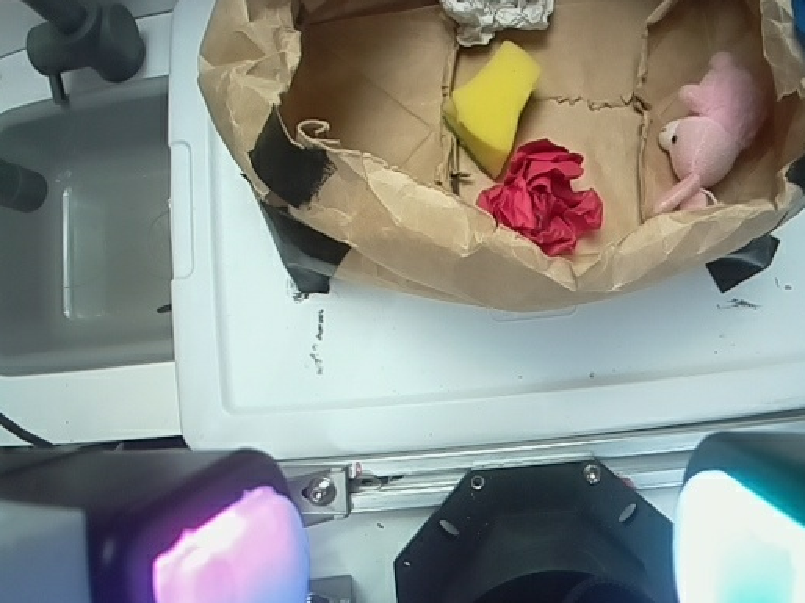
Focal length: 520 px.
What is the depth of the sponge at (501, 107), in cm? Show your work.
Real span ≈ 5.6 cm
Endpoints: (464, 145), (539, 70)
Apparent span = √((539 − 464)² + (145 − 70)²) = 106 px
Depth = focal length × real span ÷ apparent span = 520 × 5.6 ÷ 106 = 27.5 cm
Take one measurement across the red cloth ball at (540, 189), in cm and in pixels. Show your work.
Real span ≈ 5.8 cm
Endpoints: (509, 164), (593, 233)
Apparent span = √((593 − 509)² + (233 − 164)²) = 109 px
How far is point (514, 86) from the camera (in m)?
0.27
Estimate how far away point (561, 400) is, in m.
0.29
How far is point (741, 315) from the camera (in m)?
0.29
